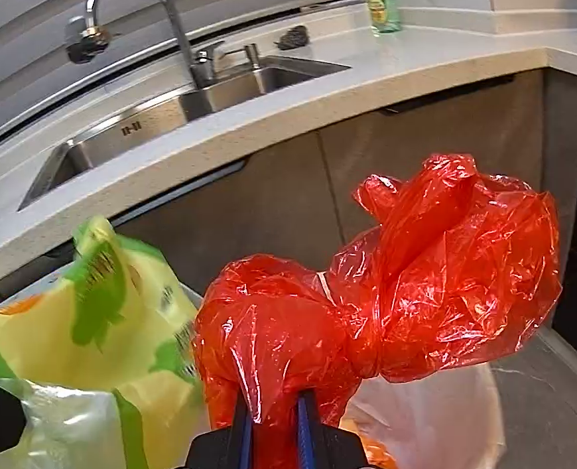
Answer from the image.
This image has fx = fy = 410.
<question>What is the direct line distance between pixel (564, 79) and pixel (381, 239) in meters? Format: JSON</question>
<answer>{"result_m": 0.759}</answer>
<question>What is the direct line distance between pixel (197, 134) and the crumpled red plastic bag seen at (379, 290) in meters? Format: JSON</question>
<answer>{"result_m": 0.448}</answer>
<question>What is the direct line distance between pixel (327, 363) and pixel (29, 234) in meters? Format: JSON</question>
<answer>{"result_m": 0.484}</answer>
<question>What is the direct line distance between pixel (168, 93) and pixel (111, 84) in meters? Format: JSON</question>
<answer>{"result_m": 0.164}</answer>
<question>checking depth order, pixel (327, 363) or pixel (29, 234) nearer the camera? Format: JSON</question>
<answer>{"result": "pixel (327, 363)"}</answer>
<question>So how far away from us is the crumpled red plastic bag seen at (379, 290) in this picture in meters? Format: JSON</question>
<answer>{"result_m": 0.123}</answer>
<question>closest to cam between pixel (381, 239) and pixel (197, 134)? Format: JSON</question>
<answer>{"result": "pixel (381, 239)"}</answer>
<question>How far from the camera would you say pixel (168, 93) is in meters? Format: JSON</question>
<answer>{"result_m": 0.927}</answer>
